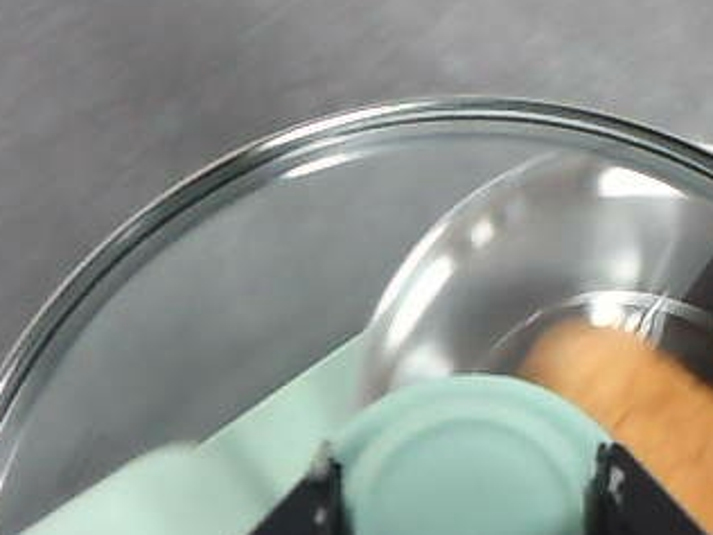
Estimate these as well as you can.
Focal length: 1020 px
[request] What distance separates the spot at pixel (179, 193) from the camera?
[reply] 0.171m
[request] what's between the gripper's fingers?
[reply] a round mint green thing
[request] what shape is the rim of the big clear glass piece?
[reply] it's curved, like part of a big circle.
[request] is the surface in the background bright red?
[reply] no, it's grey.
[request] the depth at the orange-brown potato at (691, 445)?
[reply] 0.167m
